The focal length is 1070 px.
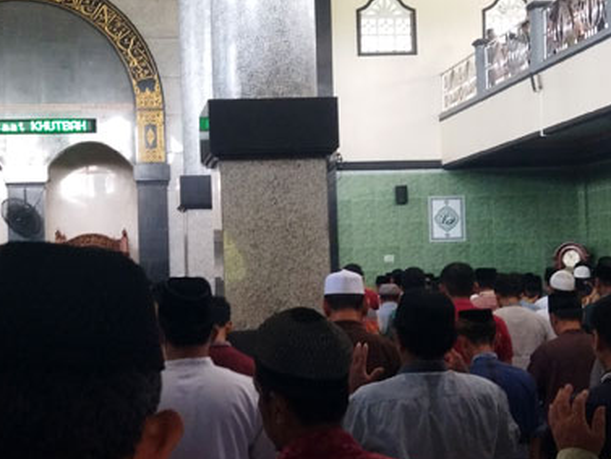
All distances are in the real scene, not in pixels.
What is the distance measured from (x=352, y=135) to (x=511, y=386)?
449 inches

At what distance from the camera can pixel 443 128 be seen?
15.2m

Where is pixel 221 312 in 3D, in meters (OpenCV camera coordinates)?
(-0.35, 0.34, 4.41)

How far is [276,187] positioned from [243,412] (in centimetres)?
207

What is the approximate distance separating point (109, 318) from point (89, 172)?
14710mm

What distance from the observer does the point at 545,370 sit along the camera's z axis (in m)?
4.94

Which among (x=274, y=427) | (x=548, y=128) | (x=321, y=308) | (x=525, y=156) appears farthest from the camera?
(x=525, y=156)

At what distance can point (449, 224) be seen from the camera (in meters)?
15.1

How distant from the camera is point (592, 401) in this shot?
118 inches

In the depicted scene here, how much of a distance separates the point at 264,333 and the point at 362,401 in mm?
818

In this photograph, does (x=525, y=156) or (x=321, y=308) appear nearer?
(x=321, y=308)

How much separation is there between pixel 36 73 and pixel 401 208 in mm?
5409

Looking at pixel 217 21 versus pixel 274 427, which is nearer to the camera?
pixel 274 427

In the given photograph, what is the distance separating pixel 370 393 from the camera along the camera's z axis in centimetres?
285

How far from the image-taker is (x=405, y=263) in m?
15.0

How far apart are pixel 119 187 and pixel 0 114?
1984 mm

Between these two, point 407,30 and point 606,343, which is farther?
point 407,30

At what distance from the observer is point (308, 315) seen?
220cm

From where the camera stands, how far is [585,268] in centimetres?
1247

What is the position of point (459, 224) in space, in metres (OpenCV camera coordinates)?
(2.16, -0.07, 15.16)

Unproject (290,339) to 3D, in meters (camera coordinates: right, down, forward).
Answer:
(-0.03, 0.21, 2.07)

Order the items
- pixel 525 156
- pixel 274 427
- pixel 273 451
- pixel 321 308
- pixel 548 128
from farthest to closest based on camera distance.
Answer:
pixel 525 156 → pixel 548 128 → pixel 321 308 → pixel 273 451 → pixel 274 427

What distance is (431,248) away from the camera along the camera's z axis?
592 inches
